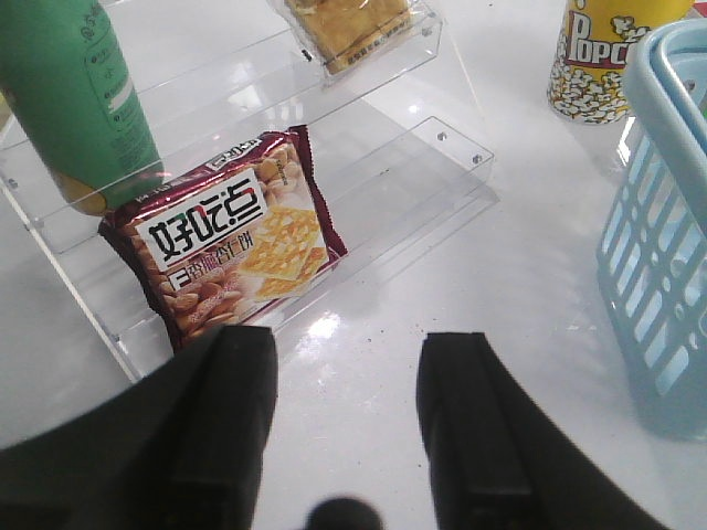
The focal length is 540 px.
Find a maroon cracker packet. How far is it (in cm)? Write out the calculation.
Location: (232, 240)
Opposite edges: (141, 286), (319, 193)
Size in pixels = sqrt((319 - 141)^2 + (286 - 193)^2) = 201 px
Physical size: about 13.8 cm
Depth = focal length * physical size / size in pixels = 540 * 13.8 / 201 = 37.1 cm
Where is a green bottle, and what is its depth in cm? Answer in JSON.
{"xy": [67, 87], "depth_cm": 28.3}
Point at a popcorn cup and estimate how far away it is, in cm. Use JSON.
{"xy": [600, 32], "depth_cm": 49.1}
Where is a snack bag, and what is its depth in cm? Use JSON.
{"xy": [347, 30], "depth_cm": 41.3}
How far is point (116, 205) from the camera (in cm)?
34.0
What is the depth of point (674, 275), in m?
0.317
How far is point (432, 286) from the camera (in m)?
0.440
